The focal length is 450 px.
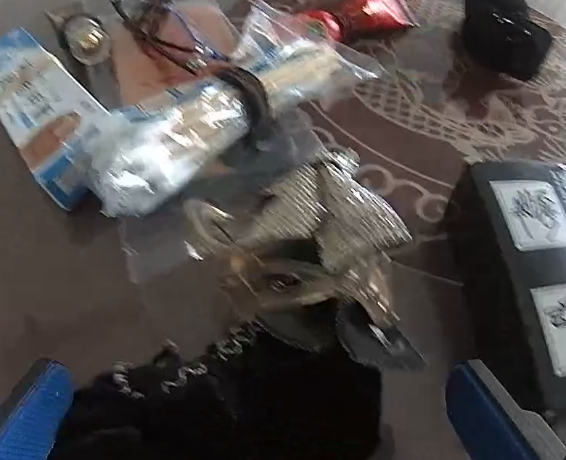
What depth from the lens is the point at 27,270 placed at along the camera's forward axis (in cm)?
17.2

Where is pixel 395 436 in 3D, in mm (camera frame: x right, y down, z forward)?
(41, 73, 144)

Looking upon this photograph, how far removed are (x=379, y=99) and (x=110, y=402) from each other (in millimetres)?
213

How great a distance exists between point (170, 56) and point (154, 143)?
0.360 ft

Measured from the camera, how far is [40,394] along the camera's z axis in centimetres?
8.9

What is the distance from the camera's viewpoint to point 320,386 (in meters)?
0.115

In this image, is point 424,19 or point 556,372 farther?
point 424,19

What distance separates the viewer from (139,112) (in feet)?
0.545

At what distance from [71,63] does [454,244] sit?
0.837 ft

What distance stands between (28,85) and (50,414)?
18.8 cm

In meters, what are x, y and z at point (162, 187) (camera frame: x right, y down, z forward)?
(-0.044, -0.016, 0.161)

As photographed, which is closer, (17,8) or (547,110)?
(547,110)

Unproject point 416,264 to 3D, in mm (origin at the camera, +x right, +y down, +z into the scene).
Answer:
(58, 15, 186)

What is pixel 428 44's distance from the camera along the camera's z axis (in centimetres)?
29.4

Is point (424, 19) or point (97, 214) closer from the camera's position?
point (97, 214)

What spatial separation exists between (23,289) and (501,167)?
210 millimetres

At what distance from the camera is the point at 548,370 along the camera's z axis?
0.407ft

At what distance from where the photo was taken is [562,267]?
0.484ft

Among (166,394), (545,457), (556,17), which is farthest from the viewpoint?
(556,17)

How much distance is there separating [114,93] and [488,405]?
231 millimetres

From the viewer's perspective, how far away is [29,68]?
0.216 meters

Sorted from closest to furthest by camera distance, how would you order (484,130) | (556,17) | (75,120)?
(75,120) < (484,130) < (556,17)

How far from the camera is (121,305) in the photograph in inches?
6.56
